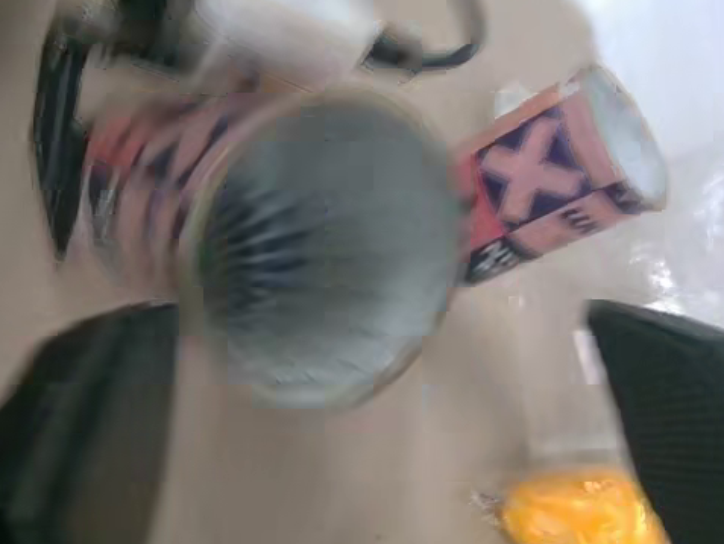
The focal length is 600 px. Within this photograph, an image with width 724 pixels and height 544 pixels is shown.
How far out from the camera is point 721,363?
73mm

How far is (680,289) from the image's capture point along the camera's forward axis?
407 mm

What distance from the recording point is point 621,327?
9.4cm

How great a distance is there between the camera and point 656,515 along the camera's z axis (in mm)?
86

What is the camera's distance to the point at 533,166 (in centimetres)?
28.4

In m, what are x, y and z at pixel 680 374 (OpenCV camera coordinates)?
(0.041, 0.013, 0.079)

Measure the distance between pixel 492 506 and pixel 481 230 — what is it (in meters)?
0.157

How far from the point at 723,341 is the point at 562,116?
0.217 metres

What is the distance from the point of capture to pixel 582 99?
27.1 centimetres

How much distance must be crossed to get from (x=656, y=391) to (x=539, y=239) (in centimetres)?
23.1

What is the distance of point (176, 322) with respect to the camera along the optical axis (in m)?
0.099

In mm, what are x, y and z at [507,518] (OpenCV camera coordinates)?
(83, 140, 343)

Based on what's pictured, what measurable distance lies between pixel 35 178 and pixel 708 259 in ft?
1.314

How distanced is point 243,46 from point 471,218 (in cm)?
17.3

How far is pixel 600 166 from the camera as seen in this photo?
0.269m

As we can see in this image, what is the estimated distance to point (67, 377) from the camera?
0.064 m

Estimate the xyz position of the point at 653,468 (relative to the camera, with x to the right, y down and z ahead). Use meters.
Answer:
(0.041, 0.028, 0.086)
